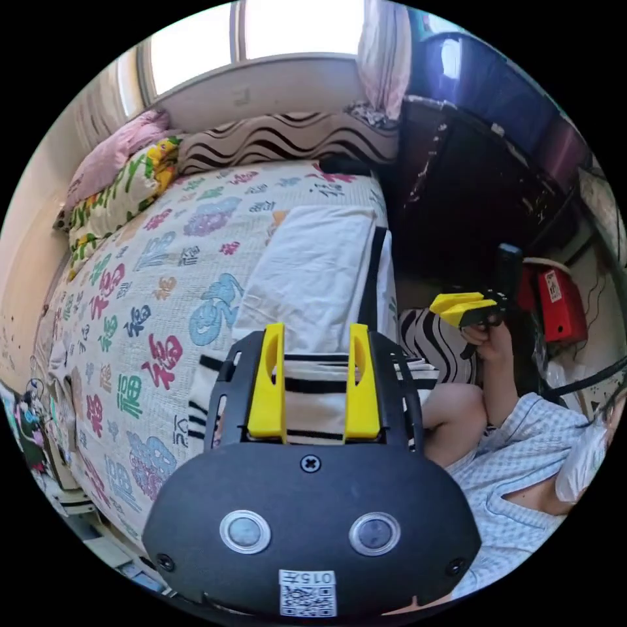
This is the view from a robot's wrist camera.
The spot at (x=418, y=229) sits 53.0 cm from the camera.
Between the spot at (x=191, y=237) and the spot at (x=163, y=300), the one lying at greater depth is the spot at (x=191, y=237).
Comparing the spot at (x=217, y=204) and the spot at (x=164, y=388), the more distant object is the spot at (x=217, y=204).
